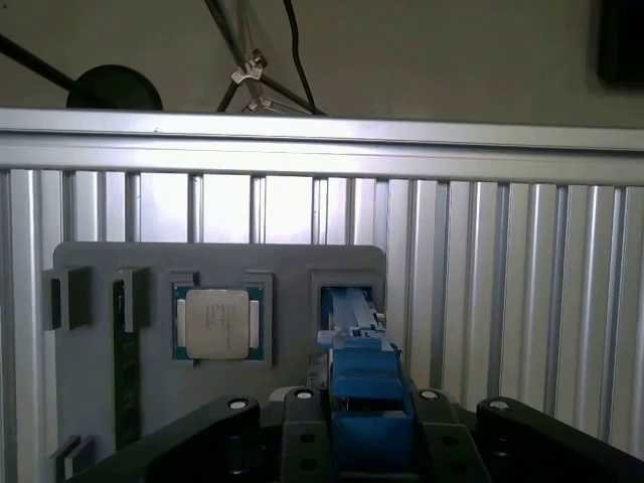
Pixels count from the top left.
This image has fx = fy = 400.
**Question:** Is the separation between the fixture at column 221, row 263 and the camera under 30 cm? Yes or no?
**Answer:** yes

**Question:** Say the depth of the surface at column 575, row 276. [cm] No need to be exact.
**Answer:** 27

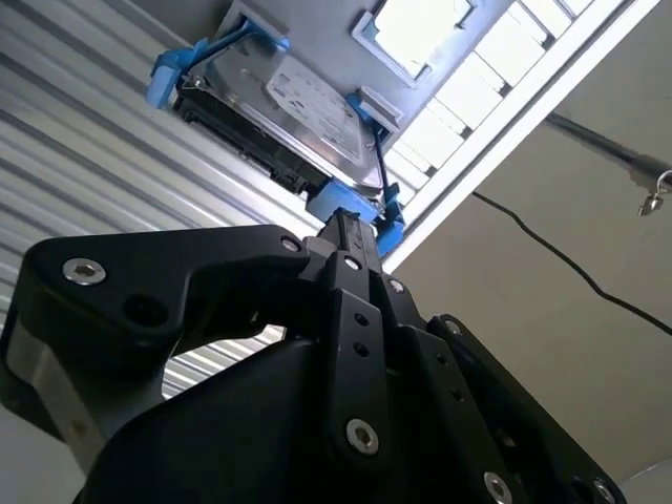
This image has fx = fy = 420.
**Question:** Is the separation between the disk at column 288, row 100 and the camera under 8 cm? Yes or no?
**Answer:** no

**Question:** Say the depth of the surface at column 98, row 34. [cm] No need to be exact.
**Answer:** 28

